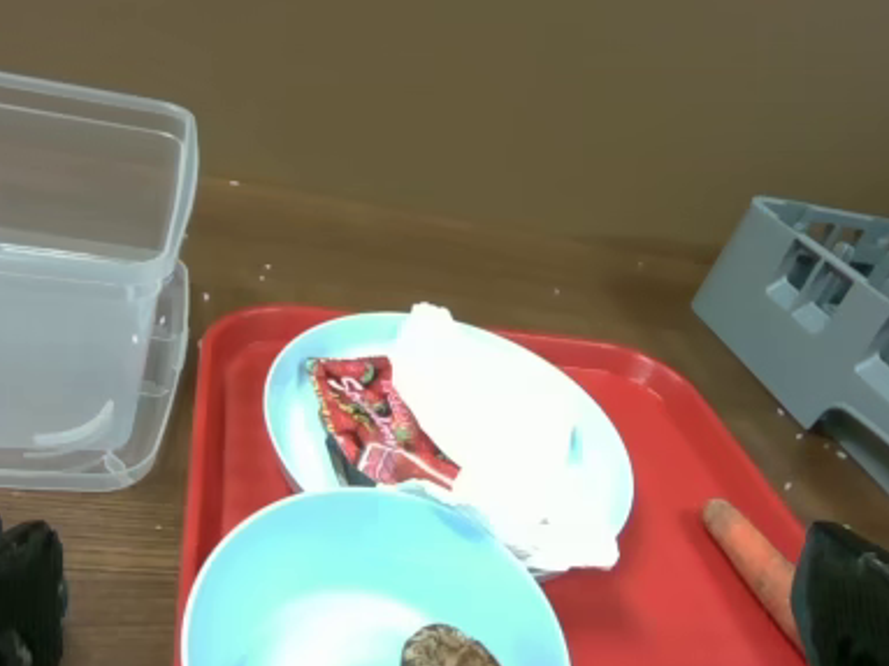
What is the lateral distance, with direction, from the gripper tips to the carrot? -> 0.151 metres right.
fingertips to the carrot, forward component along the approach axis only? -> 0.184 metres.
